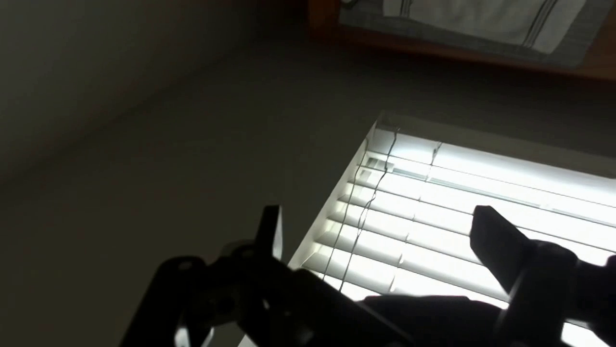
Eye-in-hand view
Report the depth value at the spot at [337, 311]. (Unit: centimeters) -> 8
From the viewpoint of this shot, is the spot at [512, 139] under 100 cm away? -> Yep.
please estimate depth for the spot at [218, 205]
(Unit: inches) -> 19
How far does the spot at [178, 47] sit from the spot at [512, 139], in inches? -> 26
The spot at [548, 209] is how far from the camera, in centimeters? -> 52
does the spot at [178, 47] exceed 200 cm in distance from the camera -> Nope.
